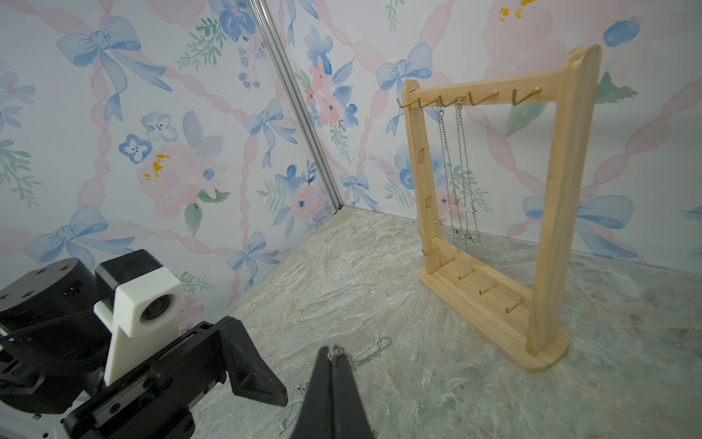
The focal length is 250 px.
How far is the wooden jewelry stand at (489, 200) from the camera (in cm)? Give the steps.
Actual span ≈ 22.5 cm
Opposite edges: (415, 192), (577, 210)
Span in the image = sqrt((577 - 415)^2 + (210 - 192)^2) = 163 px
Depth = focal length * actual span / span in the image = 250 * 22.5 / 163 = 34.5 cm
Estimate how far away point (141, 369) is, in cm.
18.6
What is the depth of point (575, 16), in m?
0.333
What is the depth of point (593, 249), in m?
0.462
